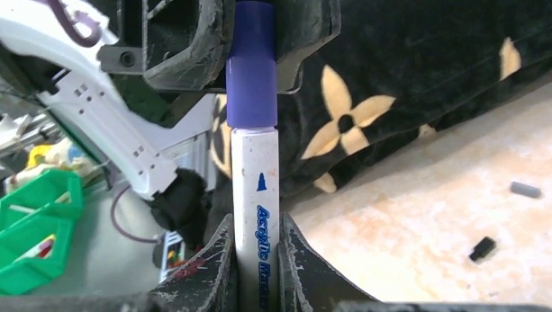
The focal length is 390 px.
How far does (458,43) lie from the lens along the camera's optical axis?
0.523m

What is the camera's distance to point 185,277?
84mm

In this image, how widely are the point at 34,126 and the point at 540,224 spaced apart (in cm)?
147.5

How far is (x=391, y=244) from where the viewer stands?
1.703ft

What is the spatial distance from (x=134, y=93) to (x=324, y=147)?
1.048 feet

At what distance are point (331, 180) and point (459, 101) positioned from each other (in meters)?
0.212

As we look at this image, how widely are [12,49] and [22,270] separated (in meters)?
0.479

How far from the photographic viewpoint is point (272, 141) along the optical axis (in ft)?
0.349

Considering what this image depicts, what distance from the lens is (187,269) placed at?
9.0cm

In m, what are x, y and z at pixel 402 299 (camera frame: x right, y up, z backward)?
(0.152, -0.173, -0.461)

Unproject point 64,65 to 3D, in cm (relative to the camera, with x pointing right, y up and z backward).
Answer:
(-21.1, 9.0, -38.6)

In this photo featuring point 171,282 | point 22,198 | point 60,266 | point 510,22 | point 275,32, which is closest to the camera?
point 171,282

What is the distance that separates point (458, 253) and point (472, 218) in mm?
54

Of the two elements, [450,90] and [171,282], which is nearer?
[171,282]

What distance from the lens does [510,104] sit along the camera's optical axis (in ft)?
1.988

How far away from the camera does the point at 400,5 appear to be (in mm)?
552

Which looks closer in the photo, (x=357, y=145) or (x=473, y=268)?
(x=473, y=268)

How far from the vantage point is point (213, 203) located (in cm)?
57.3

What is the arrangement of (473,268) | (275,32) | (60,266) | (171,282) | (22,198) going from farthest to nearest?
(22,198), (60,266), (473,268), (275,32), (171,282)

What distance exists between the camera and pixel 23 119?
4.499 ft

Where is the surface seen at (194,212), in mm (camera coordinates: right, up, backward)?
(-126, -88, -600)

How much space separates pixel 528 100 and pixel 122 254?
2.408 feet
